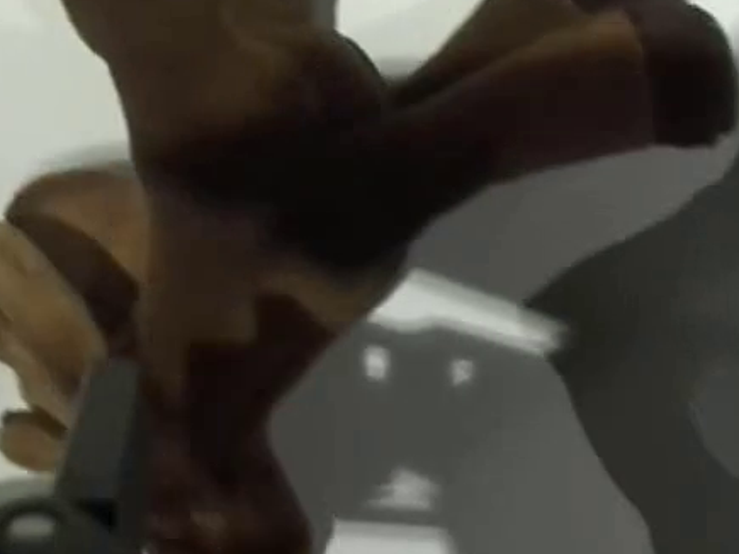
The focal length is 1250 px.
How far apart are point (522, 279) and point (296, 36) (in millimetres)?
98

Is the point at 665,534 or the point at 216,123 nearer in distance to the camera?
the point at 216,123

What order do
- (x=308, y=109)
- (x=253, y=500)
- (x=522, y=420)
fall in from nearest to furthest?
1. (x=308, y=109)
2. (x=253, y=500)
3. (x=522, y=420)

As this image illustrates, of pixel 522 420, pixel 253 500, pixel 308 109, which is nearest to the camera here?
pixel 308 109

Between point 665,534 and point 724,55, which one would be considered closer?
point 724,55

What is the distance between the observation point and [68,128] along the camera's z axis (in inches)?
12.29

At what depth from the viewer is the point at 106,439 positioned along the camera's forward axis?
133 millimetres

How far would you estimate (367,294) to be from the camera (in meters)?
0.26

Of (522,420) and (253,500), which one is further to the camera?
(522,420)

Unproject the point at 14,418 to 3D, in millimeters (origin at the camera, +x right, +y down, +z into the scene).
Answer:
(-78, 31, 267)

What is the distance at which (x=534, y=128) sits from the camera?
24.4 centimetres

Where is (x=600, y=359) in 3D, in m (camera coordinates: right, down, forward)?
(0.056, 0.020, 0.315)

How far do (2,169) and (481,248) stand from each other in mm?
125

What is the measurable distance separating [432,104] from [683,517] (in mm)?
138

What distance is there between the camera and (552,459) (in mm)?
325

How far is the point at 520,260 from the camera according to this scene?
309mm

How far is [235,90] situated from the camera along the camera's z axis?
0.793ft

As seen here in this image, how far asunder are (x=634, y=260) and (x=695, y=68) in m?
0.07

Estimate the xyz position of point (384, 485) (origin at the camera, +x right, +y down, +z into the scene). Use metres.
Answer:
(0.003, 0.055, 0.333)

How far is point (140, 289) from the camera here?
11.39 inches

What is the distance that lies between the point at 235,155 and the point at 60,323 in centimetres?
5.2

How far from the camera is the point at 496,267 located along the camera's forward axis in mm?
310

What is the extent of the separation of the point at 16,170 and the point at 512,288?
0.429 ft
